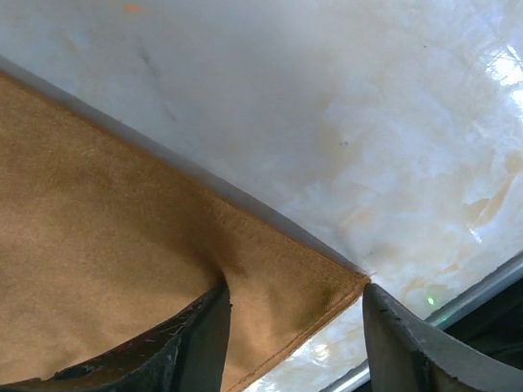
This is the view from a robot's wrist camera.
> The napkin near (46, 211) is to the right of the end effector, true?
No
